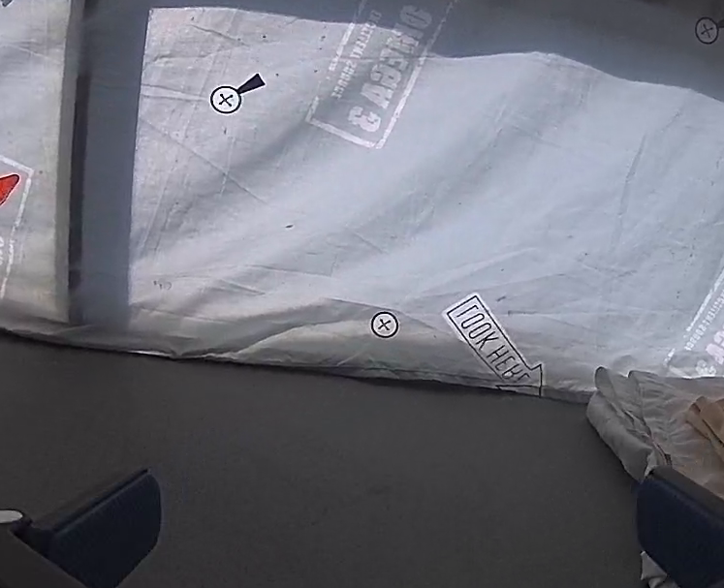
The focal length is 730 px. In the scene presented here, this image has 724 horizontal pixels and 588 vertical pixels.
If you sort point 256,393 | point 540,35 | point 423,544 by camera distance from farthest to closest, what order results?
point 256,393 > point 540,35 > point 423,544

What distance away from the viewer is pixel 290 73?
646mm

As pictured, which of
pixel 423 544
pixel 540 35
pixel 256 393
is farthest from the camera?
pixel 256 393

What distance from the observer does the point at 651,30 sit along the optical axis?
0.63 meters

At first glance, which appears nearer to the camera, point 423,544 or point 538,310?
point 423,544

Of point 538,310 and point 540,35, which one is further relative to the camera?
point 538,310

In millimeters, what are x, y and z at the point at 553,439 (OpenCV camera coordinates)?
(192, 146, 702)

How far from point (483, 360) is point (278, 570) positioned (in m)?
0.38

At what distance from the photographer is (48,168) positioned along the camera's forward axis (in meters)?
0.68

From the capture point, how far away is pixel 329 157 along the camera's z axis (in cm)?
68.2

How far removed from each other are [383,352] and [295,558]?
31.4 cm

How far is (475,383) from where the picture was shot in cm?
78.0

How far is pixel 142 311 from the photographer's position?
747 millimetres

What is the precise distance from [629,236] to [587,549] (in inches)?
13.68

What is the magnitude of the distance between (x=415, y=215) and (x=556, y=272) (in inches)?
6.72

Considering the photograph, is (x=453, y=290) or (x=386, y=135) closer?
(x=386, y=135)

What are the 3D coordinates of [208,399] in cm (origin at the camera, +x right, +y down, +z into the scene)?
(-14.7, 10.1, 67.9)

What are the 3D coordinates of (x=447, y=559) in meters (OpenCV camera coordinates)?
(0.063, 0.201, 0.522)

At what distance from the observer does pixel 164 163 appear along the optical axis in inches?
26.67

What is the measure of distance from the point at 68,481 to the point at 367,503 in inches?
9.57

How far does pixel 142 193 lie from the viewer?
68.8 centimetres

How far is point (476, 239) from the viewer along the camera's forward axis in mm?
741

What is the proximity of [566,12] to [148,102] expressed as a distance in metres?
0.40
